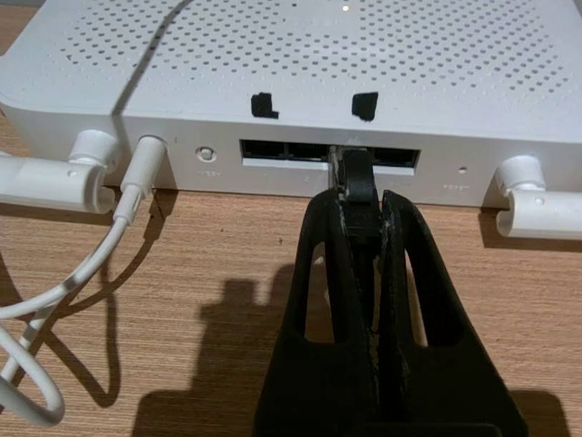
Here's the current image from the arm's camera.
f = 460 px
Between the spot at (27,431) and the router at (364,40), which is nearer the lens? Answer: The spot at (27,431) is nearer the lens.
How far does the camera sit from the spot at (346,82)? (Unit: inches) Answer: Roughly 6.3in.
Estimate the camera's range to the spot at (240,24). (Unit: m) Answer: Approximately 0.177m.
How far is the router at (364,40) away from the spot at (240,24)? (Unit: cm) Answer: Looks like 4.7cm.
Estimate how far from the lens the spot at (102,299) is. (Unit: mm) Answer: It's roughly 163mm from the lens.
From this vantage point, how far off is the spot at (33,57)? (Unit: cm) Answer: Close to 17.0cm.
